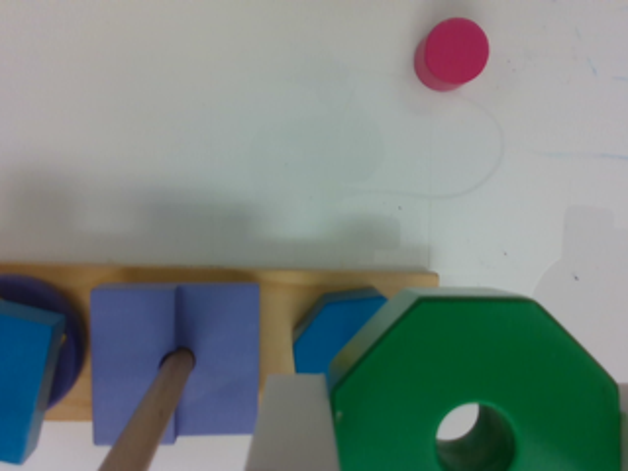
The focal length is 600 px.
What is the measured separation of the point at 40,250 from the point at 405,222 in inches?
8.28

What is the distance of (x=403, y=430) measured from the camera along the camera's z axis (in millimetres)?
112

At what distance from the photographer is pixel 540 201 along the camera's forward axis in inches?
14.09

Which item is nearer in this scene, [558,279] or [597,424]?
[597,424]

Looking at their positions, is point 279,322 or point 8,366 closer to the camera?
point 8,366

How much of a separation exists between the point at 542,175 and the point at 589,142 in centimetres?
3.3

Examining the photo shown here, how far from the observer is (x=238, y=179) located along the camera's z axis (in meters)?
0.35

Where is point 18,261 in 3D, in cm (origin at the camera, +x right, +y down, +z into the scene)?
(-16.8, 1.6, 34.3)

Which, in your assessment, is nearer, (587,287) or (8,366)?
(8,366)

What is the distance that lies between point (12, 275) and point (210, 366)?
4.59 inches

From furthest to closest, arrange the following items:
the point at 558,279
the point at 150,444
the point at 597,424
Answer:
the point at 558,279, the point at 150,444, the point at 597,424

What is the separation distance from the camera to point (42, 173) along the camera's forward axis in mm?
342

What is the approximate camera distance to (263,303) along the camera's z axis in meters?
0.34

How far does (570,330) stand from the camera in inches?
14.35

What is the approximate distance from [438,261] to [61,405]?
22.6cm

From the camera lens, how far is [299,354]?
0.31 meters

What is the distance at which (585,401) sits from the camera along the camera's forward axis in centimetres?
11.3

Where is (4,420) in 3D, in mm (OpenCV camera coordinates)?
(-141, 85, 276)

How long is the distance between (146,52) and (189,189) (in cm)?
7.9

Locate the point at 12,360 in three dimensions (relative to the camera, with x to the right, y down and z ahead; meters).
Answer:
(-0.136, 0.056, 0.272)

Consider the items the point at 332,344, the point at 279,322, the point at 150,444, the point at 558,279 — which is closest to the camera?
the point at 150,444

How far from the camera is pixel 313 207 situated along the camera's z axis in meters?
0.35

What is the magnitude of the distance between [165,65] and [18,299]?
147mm
